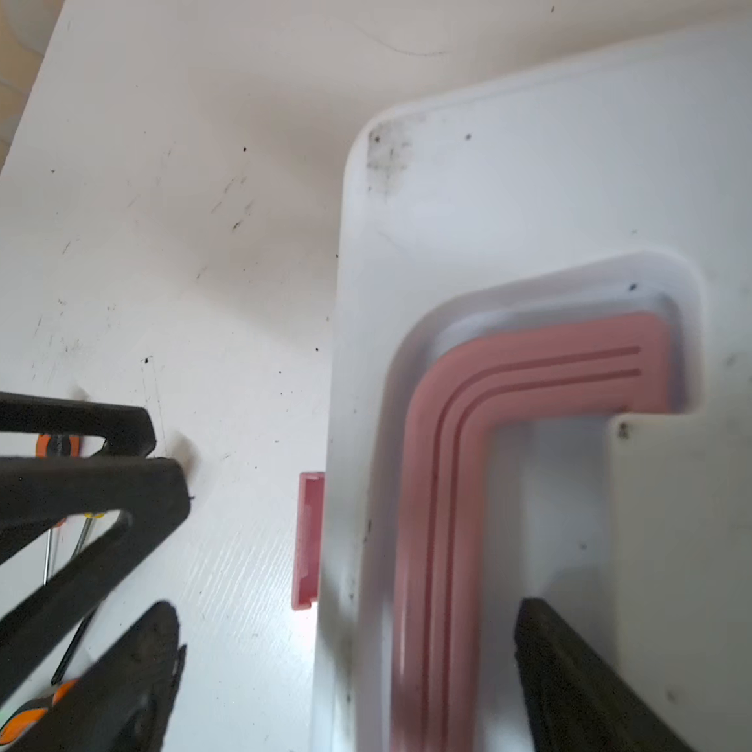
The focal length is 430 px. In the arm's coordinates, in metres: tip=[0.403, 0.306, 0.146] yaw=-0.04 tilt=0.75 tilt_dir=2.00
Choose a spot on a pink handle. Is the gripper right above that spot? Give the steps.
Pink handle: pixel (598, 365)
Where the gripper would land: (362, 609)
Gap right in the picture ~ 0.055 m
Gap up in the picture ~ 0.051 m
Picture right, in the arm's axes = (cos(yaw), sin(yaw)) = (cos(-0.04), sin(-0.04)) = (0.999, -0.040)
Picture up, in the arm's axes = (-sin(yaw), cos(yaw)) = (0.040, 0.999)
Move = gap right * picture right + gap up * picture up = 0.055 * (0.999, -0.040) + 0.051 * (0.040, 0.999) = (0.057, 0.049) m
Target = tip + move = (0.403, 0.306) + (0.057, 0.049) = (0.460, 0.355) m
Length of the move = sqrt(0.057**2 + 0.049**2) = 0.075 m
Lined up (within 0.02 m)? 0.075 >= 0.02, so no
